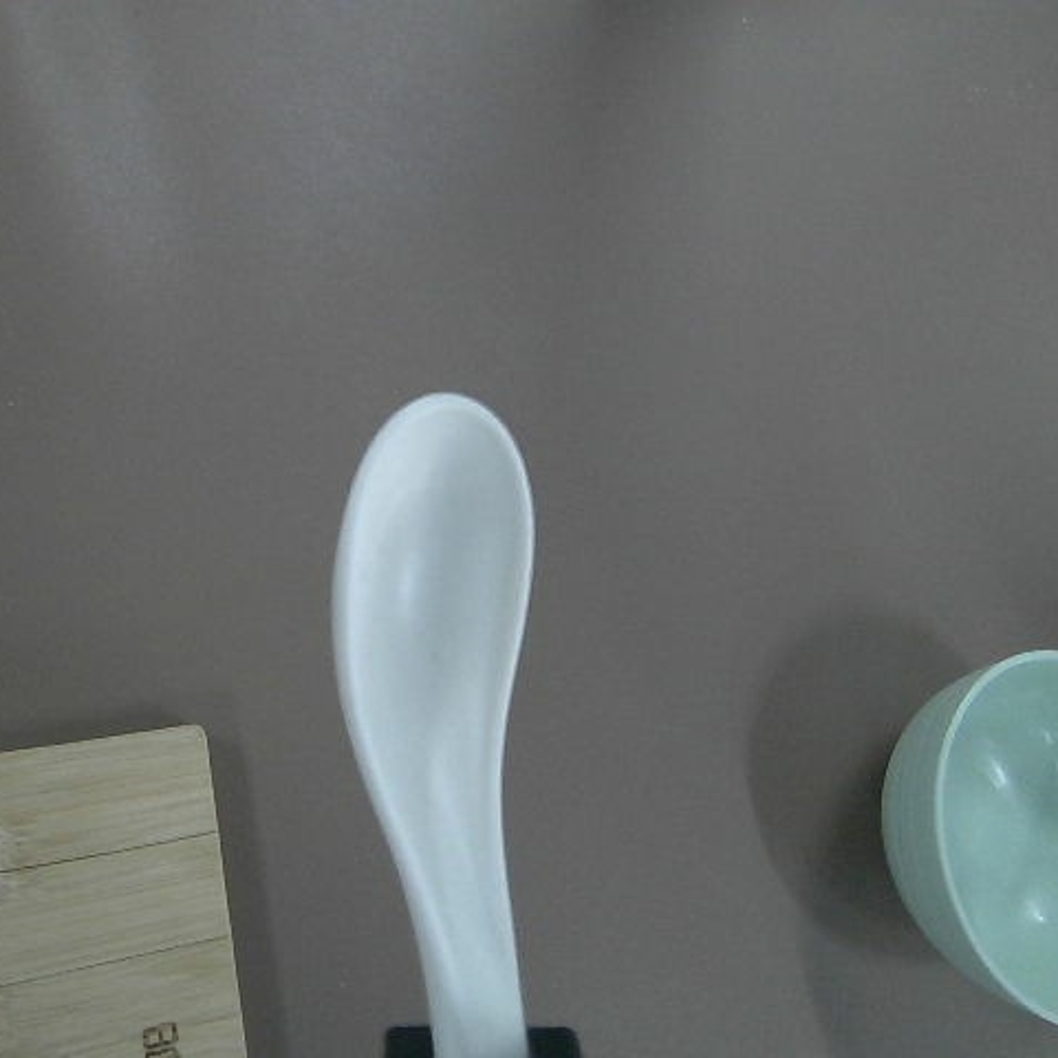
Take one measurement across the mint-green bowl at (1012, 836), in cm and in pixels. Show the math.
True size ≈ 11.6 cm
Edge pixels: (996, 664), (996, 992)
Size in pixels = 992 - 664 = 328 px
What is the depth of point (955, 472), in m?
0.473
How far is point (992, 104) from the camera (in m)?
0.543
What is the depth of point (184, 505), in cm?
35.4
